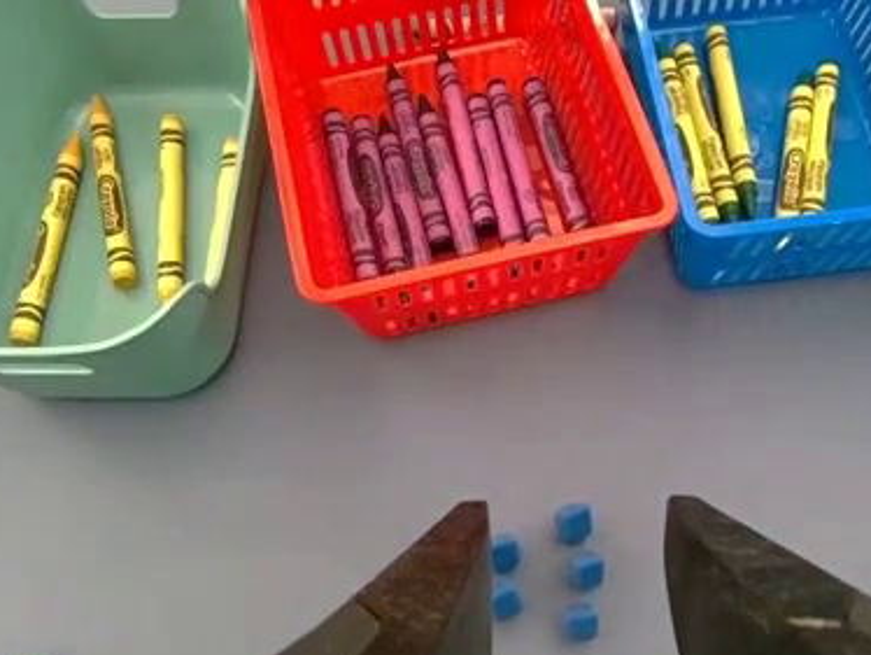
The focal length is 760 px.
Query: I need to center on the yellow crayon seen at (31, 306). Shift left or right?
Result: left
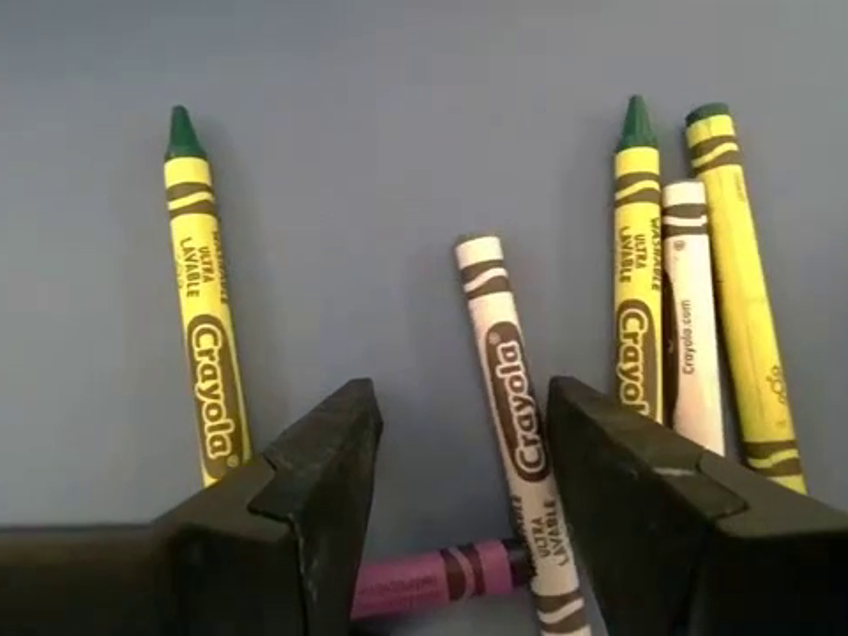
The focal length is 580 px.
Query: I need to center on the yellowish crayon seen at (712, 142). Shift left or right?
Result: right
